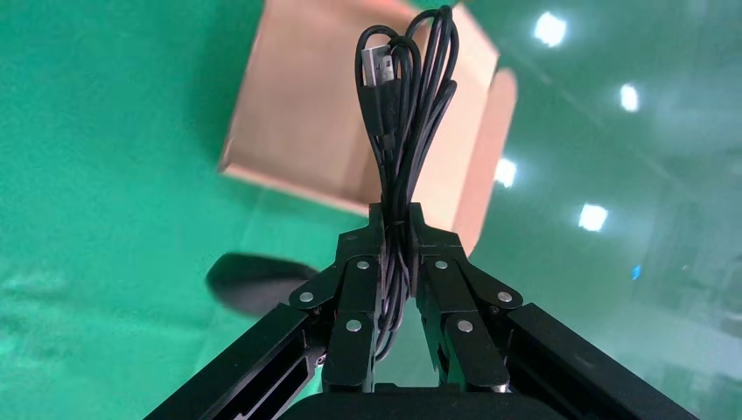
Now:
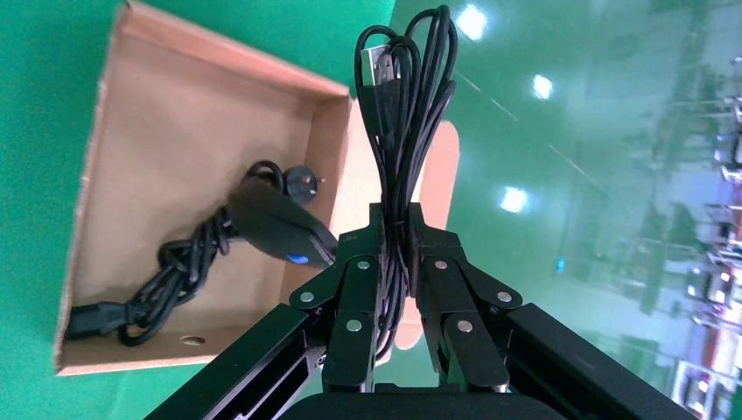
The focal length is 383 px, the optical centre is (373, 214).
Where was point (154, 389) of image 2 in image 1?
[276, 242]
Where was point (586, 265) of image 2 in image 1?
[677, 291]
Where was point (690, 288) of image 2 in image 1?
out of view
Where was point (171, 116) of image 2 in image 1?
[307, 46]
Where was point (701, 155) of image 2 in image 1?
out of view
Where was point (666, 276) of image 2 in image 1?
out of view
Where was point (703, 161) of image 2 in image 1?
out of view
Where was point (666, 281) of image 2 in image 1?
out of view
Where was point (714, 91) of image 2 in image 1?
out of view
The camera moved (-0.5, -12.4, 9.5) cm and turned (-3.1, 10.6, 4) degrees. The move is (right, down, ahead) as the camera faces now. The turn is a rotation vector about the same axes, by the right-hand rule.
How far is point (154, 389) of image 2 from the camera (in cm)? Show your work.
In image 1: (276, 242)
Lens distortion: small
Without the rotation = (276, 242) rotated by (3.1, -10.6, -4) degrees = (198, 232)
Parallax in y = 232 − 389 = -157 px
Pixels from centre = 232 − 214 = 18 px
Depth = (focal length × move down − pixels from centre × move ahead) ÷ parallax = (383 × (-12.4) − 18 × 9.5) ÷ (-157) = (-4749.2 − 171) ÷ (-157) = -4920.2 ÷ (-157) = 31.3 cm
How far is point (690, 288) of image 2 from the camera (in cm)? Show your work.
In image 1: out of view, so can't triangulate
Depth by eye ≈ 313.9 cm
